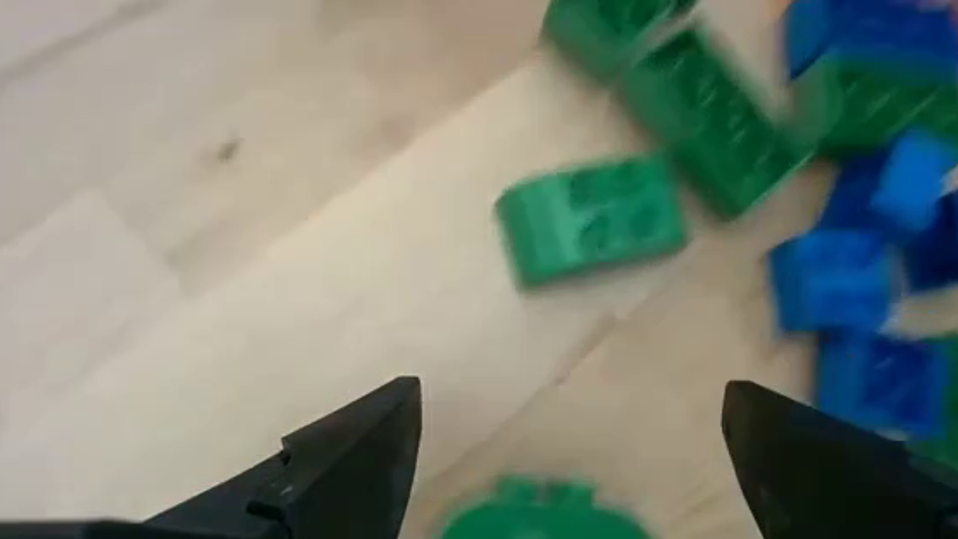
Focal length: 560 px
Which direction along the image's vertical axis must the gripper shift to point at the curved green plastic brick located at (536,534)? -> Down
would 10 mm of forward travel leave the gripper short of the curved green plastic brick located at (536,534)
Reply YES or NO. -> YES
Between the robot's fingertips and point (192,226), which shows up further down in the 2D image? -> The robot's fingertips
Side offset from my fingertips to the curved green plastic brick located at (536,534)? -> 6 mm to the left
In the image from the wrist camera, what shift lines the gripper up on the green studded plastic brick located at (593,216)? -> 14 mm to the right / 23 mm up
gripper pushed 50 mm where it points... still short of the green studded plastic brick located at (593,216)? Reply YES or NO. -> YES
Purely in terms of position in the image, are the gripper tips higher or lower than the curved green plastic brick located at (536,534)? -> Higher
